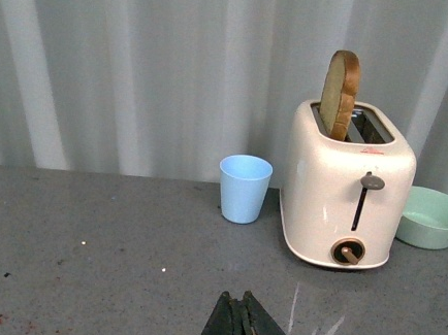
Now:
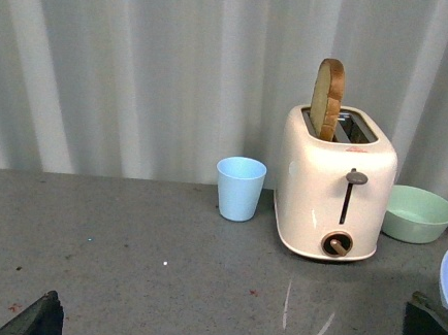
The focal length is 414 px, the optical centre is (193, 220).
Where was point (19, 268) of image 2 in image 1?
[6, 274]
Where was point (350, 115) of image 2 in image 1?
[363, 112]
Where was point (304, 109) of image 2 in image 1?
[313, 105]
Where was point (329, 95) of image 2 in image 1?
[343, 90]
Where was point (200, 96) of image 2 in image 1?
[202, 90]
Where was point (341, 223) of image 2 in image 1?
[353, 229]
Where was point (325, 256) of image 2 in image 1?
[335, 264]
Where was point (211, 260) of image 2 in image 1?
[212, 266]
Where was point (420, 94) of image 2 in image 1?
[437, 89]
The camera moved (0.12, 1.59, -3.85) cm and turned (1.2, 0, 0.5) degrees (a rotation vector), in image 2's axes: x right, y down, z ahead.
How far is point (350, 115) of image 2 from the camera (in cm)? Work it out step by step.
Match in image 1: (363, 112)
Lens distortion: small
With the camera's turn undone = (363, 112) rotated by (-1.2, 0, -0.5) degrees = (361, 120)
Parallax in x = 361 − 350 = 11 px
Pixels from centre = 361 − 193 = 168 px
Depth = (focal length × move right − pixels from centre × move ahead) / parallax = (414 × 0.12 − 168 × (-3.85)) / 11 = (49.68 − (-646.8)) / 11 = 696.48 / 11 = 63.3 cm
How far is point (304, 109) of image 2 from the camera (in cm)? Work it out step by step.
Match in image 1: (313, 105)
Lens distortion: small
With the camera's turn undone = (313, 105) rotated by (-1.2, 0, -0.5) degrees = (311, 113)
Parallax in x = 311 − 304 = 7 px, too small to triangulate
Estimated depth ≈ 65.8 cm
